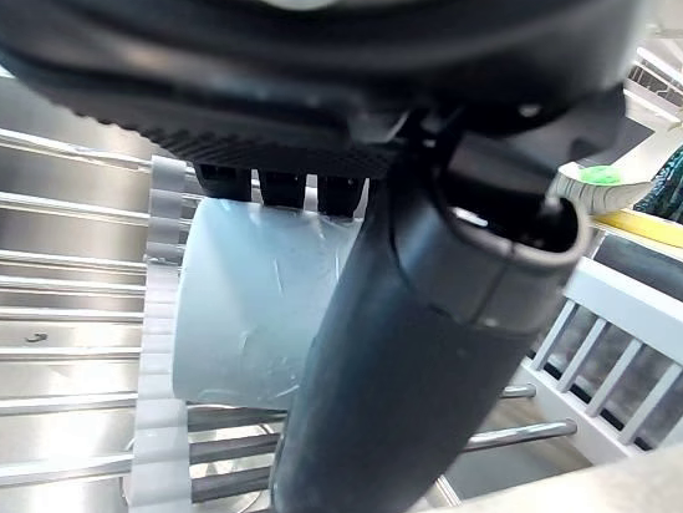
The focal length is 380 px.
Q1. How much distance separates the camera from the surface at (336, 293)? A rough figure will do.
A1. 3 in

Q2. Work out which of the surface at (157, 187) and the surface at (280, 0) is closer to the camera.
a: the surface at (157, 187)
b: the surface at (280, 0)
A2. b: the surface at (280, 0)

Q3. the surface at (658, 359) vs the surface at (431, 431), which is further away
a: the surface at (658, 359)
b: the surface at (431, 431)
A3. a: the surface at (658, 359)

